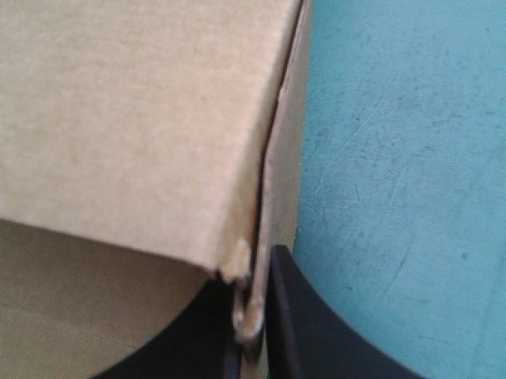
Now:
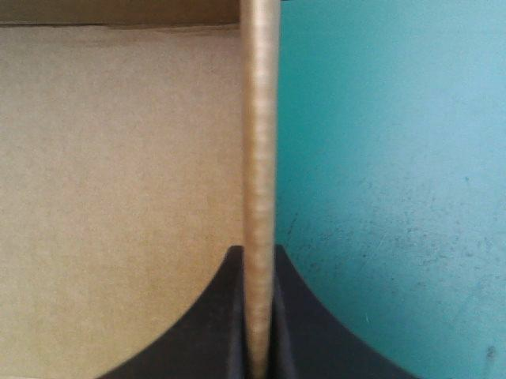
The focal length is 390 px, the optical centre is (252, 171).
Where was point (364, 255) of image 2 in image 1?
[358, 118]
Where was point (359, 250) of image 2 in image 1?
[352, 113]
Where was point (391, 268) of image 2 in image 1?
[393, 131]
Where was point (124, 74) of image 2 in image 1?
out of view
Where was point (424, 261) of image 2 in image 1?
[433, 121]
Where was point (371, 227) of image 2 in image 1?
[367, 86]
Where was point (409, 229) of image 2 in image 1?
[415, 86]
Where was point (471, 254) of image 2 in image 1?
[491, 111]
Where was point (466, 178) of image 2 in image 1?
[484, 29]
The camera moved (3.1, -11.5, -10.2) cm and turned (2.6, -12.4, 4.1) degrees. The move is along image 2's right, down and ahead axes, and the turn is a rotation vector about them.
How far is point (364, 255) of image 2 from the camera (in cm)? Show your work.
Same point in image 1: (358, 118)
Lens distortion: small
With the camera's turn undone = (358, 118) rotated by (-2.6, 12.4, -4.1) degrees = (451, 121)
Parallax in y = 121 - 255 = -134 px
Pixels from centre = 121 - 171 = -50 px
Depth = (focal length * move down - pixels from centre * move ahead) / parallax = (390 * (-11.5) - (-50) * (-10.2)) / (-134) = (-4485 - 510) / (-134) = -4995 / (-134) = 37.3 cm
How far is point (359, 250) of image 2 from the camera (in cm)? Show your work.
Same point in image 1: (352, 113)
Lens distortion: small
With the camera's turn undone = (352, 113) rotated by (-2.6, 12.4, -4.1) degrees = (443, 116)
Parallax in y = 116 - 250 = -134 px
Pixels from centre = 116 - 171 = -55 px
Depth = (focal length * move down - pixels from centre * move ahead) / parallax = (390 * (-11.5) - (-55) * (-10.2)) / (-134) = (-4485 - 561) / (-134) = -5046 / (-134) = 37.7 cm
